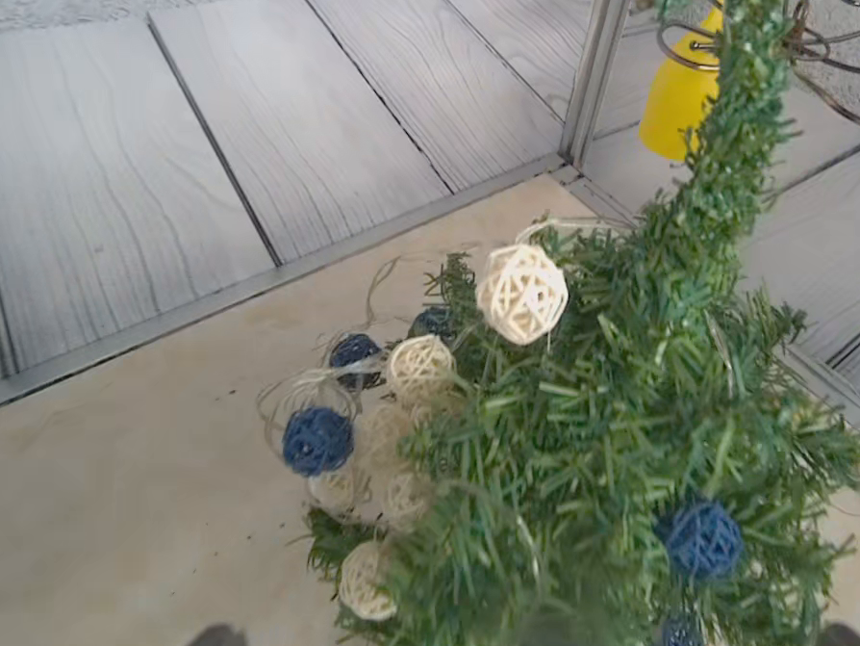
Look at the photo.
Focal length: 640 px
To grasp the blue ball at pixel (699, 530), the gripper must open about 24 millimeters.
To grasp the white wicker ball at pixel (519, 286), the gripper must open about 29 millimeters.
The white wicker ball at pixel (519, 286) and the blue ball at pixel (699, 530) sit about 93 millimeters from each other.
